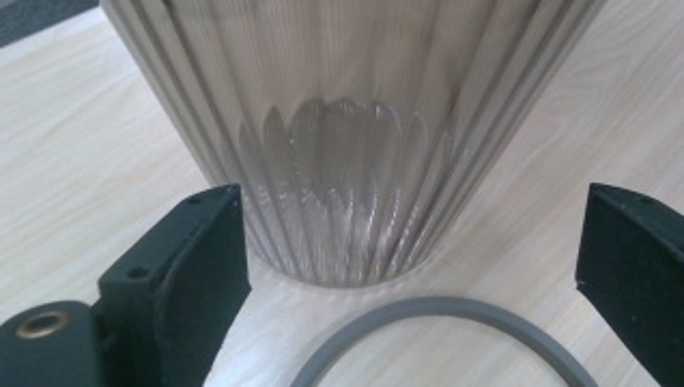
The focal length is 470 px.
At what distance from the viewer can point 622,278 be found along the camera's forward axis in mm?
83

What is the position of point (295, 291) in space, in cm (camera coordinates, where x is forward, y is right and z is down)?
(31.3, -3.0, 6.5)

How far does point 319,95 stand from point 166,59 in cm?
4.4

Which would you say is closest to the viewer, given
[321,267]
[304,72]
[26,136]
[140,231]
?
[304,72]

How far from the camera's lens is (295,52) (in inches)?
4.55

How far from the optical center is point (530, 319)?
12.04 inches

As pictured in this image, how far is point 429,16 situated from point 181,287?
2.95 inches

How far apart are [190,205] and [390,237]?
16.3cm

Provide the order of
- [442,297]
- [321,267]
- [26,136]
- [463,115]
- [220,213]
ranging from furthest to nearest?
[26,136] → [442,297] → [321,267] → [463,115] → [220,213]

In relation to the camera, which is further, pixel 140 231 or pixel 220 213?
pixel 140 231

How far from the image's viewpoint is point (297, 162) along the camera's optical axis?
6.74 inches

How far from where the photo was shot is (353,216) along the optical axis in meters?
0.216

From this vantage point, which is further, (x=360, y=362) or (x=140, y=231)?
(x=140, y=231)

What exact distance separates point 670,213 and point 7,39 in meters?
1.621

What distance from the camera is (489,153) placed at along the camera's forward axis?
0.186 meters

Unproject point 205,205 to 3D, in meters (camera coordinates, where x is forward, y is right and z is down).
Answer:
(0.090, -0.026, 0.002)

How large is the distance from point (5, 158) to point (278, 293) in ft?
0.761

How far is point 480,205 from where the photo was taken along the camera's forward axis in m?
0.346

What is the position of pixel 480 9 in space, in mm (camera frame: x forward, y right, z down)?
(101, 31, -41)

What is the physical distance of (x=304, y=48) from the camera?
0.113 metres

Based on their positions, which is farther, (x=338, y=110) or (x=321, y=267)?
(x=321, y=267)

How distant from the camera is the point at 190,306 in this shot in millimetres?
76

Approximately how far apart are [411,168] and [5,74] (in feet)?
1.274
